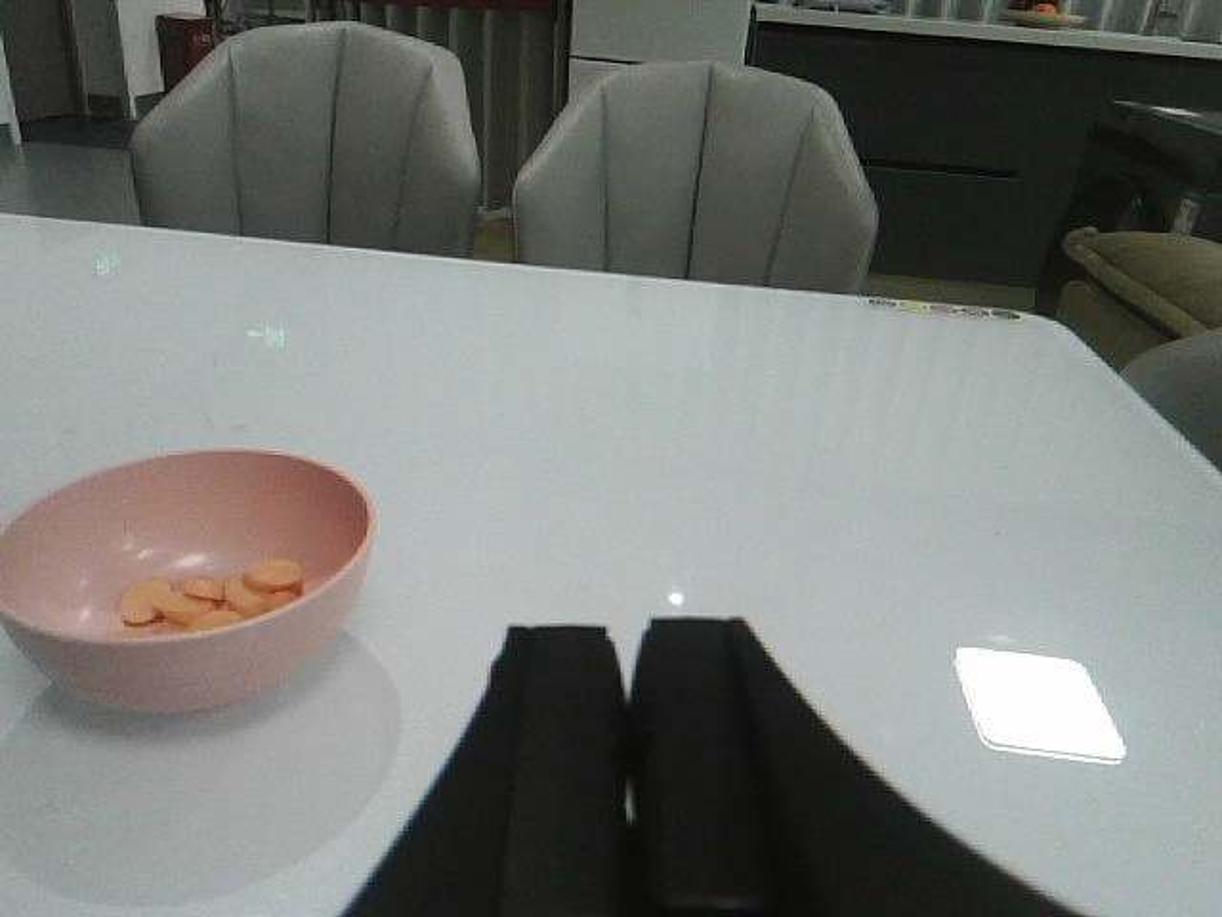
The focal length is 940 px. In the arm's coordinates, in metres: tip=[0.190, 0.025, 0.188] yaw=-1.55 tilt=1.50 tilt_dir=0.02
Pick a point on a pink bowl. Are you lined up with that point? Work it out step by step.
Pink bowl: pixel (188, 514)
Where the gripper would land if it went straight down: (629, 695)
Gap right in the picture ≈ -0.183 m
Gap up in the picture ≈ 0.264 m
Picture right, in the arm's axes = (cos(yaw), sin(yaw)) = (cos(-1.55), sin(-1.55)) = (0.021, -1.000)
Picture up, in the arm's axes = (-sin(yaw), cos(yaw)) = (1.000, 0.021)
Move = gap right × picture right + gap up × picture up = -0.183 × (0.021, -1.000) + 0.264 × (1.000, 0.021) = (0.260, 0.189) m
Target = tip + move = (0.190, 0.025) + (0.260, 0.189) = (0.450, 0.214) m
Length of the move = √(0.260² + 0.189²) = 0.321 m
Lined up (within 0.02 m)? 0.321 ≥ 0.02, so no
